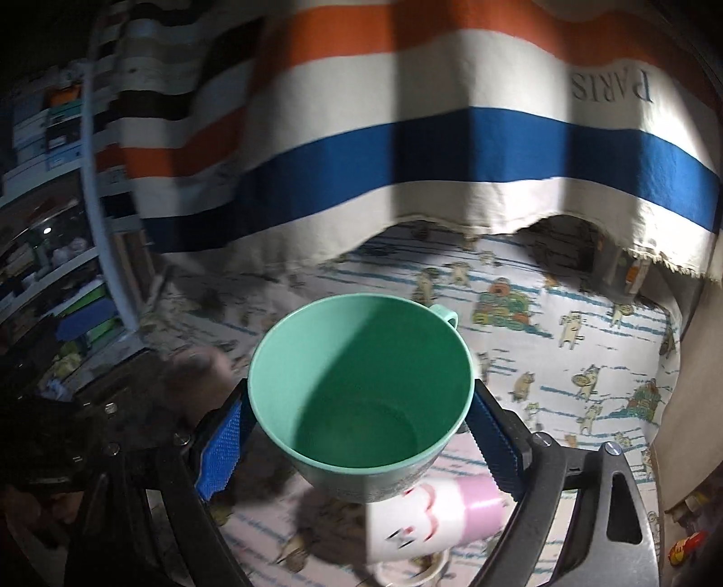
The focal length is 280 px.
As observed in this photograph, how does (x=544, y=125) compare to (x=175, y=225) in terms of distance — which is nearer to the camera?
(x=544, y=125)

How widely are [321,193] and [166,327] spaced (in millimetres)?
525

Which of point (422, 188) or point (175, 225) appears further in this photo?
point (175, 225)

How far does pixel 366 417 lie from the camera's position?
0.16 meters

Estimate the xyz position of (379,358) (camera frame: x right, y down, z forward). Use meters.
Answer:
(0.010, 0.029, 0.152)

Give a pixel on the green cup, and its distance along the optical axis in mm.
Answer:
[362, 389], 161 mm

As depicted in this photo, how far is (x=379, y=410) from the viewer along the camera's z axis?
0.522ft

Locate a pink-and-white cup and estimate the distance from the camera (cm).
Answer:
(434, 515), 14.9 cm

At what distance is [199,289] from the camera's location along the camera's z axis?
1.629 feet

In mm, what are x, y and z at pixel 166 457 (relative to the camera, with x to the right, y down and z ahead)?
(-60, 47, 60)

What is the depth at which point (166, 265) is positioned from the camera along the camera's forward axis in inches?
18.78

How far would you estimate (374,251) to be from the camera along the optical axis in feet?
1.18

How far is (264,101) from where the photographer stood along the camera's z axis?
0.20m

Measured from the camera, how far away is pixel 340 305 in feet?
0.46

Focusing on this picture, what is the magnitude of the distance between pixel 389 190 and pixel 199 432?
0.851 feet

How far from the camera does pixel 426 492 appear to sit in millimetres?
166

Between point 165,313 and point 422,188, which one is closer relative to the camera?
point 422,188

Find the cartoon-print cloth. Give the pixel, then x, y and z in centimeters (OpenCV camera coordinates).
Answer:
(565, 361), at (25.9, 7.2, 27.8)

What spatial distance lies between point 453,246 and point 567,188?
17.7 centimetres

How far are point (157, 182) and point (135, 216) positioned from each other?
28.0 centimetres
